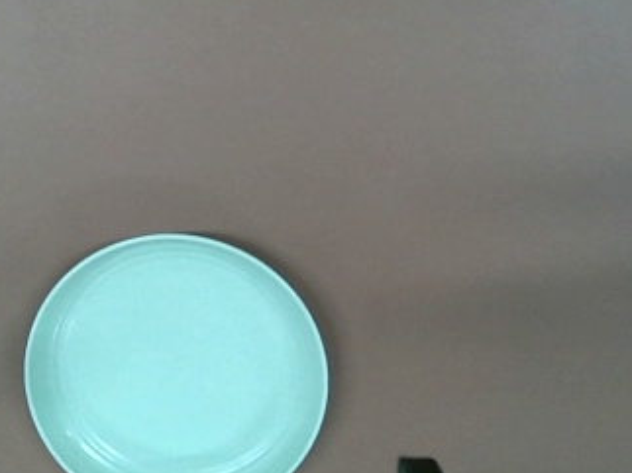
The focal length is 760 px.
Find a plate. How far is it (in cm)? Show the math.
Position in the image: (175, 356)
Edges: (26, 376), (326, 376)
Apparent size = 326 - 26 = 300 px
Physical size: about 19.8 cm
Distance from the camera = focal length * physical size / apparent size = 760 * 19.8 / 300 = 50.2 cm
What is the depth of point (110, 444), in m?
0.524
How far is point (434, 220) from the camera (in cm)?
48.8
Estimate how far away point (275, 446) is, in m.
0.511
